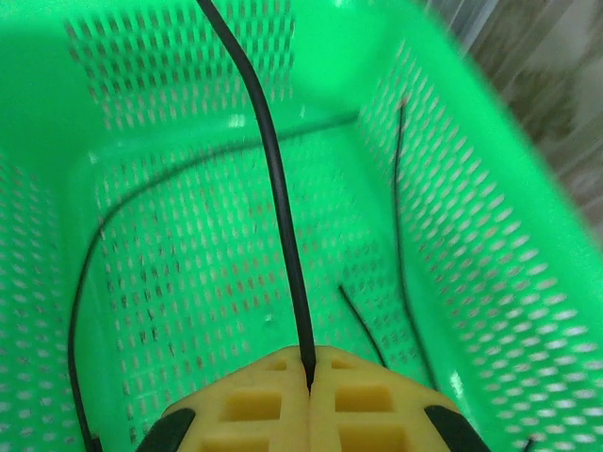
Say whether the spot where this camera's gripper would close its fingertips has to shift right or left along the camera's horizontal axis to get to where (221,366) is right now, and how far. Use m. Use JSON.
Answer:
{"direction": "left", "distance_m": 0.047}

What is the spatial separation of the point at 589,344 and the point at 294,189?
0.18m

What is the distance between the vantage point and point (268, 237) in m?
0.24

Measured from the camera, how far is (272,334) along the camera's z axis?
0.21 metres

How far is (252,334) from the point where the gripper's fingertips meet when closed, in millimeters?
128

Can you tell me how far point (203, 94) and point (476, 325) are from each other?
0.748 feet

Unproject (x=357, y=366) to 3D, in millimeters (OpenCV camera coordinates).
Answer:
(11, 30, 79)

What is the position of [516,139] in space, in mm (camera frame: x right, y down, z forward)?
(102, -41, 175)

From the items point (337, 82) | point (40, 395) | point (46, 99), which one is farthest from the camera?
point (337, 82)

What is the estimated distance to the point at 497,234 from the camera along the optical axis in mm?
183

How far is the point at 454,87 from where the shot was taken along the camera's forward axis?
193mm

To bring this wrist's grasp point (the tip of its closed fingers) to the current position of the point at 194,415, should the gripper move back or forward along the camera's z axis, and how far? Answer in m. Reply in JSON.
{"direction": "back", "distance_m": 0.031}

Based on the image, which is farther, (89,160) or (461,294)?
(89,160)

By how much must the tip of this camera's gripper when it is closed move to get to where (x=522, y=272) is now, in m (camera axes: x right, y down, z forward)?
(0.103, -0.013, 0.081)

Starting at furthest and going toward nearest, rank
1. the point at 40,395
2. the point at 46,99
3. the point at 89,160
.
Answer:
the point at 89,160
the point at 46,99
the point at 40,395

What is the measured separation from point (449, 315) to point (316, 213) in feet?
0.35

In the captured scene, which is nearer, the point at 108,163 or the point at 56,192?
the point at 56,192

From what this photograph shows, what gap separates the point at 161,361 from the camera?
203 millimetres

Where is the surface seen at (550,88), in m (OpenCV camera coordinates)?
(0.198, -0.110, 0.292)

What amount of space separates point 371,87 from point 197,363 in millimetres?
206

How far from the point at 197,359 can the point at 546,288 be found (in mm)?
180

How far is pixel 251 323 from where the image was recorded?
0.712 feet

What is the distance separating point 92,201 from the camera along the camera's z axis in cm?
23.5

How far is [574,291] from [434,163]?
0.10 meters

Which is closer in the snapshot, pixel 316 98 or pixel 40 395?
pixel 40 395

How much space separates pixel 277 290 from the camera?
227 millimetres

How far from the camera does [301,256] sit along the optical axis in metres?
0.24
